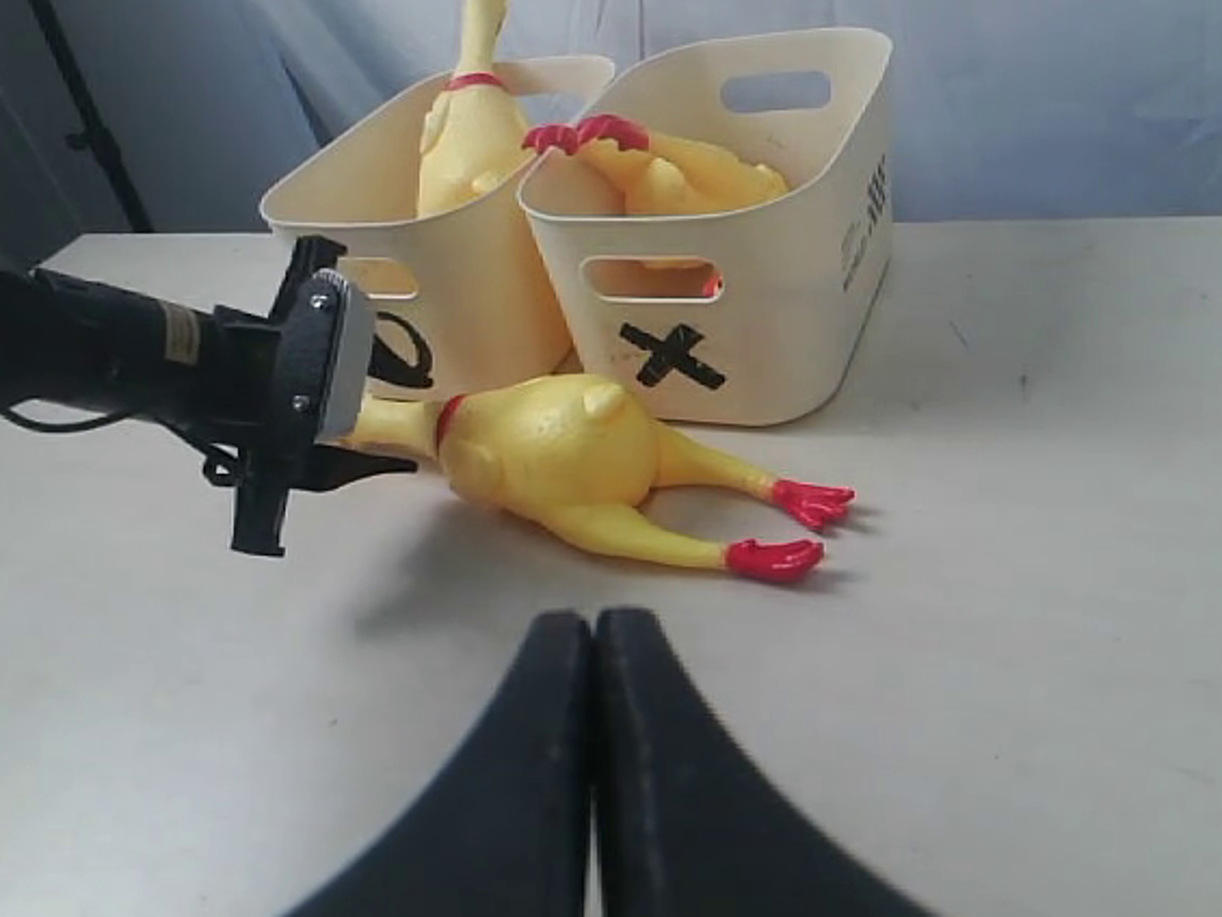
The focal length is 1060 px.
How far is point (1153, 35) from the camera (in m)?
0.738
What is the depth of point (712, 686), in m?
0.470
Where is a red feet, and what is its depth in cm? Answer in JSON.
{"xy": [781, 565], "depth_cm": 49.8}
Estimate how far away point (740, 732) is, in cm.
44.8
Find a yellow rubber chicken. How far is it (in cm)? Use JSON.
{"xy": [565, 453], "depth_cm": 54.1}
